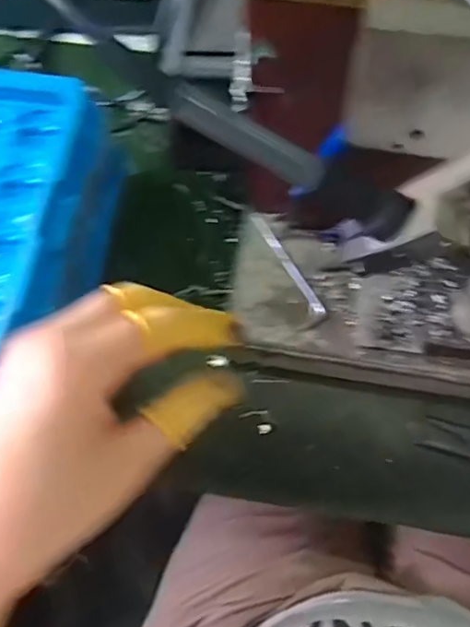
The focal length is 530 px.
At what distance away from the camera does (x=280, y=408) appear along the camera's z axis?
0.374 m

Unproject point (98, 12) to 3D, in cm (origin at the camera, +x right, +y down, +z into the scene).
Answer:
(-13.2, -29.3, 51.2)

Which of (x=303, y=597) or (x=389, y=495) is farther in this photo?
(x=303, y=597)

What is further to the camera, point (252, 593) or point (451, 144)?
point (252, 593)

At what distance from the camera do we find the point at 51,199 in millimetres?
314

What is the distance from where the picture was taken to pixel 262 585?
487mm

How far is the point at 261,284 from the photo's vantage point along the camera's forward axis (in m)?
0.358

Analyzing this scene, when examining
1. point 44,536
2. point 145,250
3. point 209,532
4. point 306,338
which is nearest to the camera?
point 44,536

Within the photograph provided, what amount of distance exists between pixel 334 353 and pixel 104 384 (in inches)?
6.82

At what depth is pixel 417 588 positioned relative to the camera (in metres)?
0.499

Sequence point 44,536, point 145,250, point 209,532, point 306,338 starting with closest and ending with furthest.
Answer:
point 44,536 → point 306,338 → point 145,250 → point 209,532

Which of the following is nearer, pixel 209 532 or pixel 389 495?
pixel 389 495

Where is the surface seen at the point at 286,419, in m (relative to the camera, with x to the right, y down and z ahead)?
(0.037, 0.073, 0.373)

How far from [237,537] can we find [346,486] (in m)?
0.197

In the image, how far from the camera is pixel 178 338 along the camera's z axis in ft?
0.718

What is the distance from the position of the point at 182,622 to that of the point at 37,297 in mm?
334

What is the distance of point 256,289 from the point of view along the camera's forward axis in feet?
1.170

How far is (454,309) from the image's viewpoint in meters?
0.302

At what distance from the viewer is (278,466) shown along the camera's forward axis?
14.48 inches

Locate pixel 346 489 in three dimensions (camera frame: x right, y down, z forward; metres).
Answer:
(0.077, 0.119, 0.364)

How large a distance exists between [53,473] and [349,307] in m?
0.209

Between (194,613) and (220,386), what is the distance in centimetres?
34.4

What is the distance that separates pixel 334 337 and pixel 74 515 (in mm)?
189
